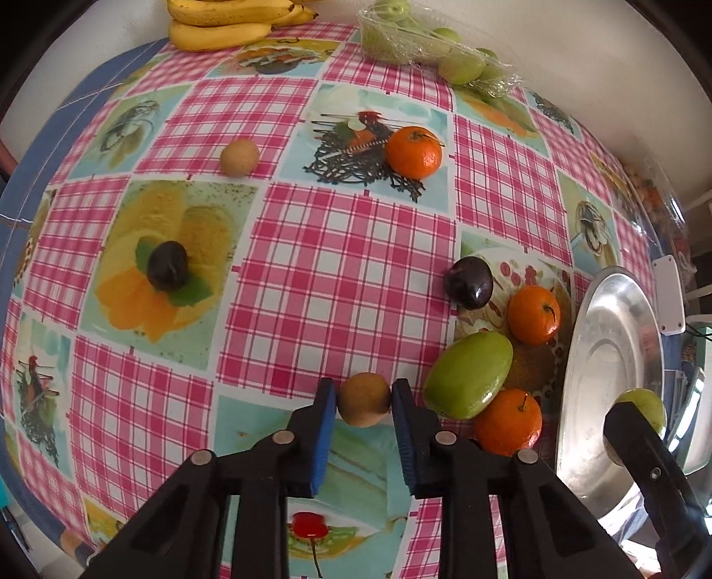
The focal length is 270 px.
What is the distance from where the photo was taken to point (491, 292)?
143 mm

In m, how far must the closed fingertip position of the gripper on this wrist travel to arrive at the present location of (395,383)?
0.022

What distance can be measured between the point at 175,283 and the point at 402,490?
169mm

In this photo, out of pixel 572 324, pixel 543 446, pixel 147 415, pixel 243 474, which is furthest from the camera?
pixel 572 324

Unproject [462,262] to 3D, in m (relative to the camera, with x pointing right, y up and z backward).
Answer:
(0.056, 0.028, -0.143)

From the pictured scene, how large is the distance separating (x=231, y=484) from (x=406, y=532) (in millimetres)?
122

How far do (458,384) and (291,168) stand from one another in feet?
0.523

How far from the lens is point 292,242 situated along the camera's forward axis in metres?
0.146

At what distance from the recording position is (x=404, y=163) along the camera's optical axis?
14.9 cm

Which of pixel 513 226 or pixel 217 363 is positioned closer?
pixel 217 363

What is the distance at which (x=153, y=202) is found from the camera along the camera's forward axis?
0.445 ft

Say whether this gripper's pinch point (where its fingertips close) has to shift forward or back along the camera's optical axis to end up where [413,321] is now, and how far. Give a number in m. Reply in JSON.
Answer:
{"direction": "forward", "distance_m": 0.019}

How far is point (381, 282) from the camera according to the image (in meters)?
0.151

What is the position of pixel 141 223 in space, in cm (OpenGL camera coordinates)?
(-14.7, 6.1, -13.2)

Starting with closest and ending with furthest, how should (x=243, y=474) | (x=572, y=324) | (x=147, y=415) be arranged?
(x=243, y=474) < (x=147, y=415) < (x=572, y=324)

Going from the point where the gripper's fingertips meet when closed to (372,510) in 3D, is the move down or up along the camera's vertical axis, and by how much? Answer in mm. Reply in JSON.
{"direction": "down", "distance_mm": 75}

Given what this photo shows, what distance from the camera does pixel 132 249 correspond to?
0.421 feet

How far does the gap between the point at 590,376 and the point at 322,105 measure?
314mm

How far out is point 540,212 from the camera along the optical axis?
187 millimetres

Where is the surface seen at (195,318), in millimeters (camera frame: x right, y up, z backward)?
(-91, -2, -130)

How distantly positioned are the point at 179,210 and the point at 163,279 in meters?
0.054

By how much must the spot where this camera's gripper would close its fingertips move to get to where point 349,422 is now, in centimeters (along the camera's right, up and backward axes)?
(-0.5, -1.6, 1.1)

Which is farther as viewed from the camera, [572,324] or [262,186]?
[572,324]

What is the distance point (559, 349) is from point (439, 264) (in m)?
0.117

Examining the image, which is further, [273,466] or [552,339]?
[552,339]

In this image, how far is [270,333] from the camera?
136 mm

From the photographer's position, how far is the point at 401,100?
18.2 cm
